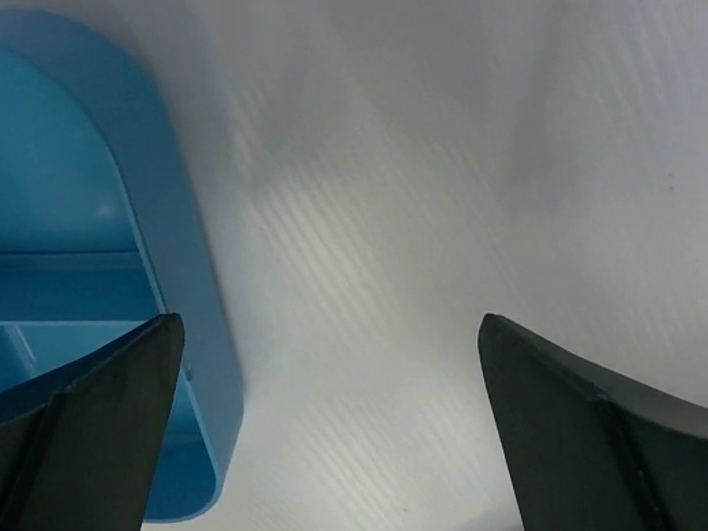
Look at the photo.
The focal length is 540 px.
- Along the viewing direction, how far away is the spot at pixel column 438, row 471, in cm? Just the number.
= 24.4
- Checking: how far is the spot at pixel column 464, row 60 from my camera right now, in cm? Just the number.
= 14.8
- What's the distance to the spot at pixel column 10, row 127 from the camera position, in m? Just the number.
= 0.168
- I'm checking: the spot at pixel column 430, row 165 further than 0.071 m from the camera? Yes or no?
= yes
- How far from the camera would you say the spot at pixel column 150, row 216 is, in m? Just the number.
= 0.146
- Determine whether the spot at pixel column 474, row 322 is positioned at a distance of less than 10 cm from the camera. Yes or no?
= no
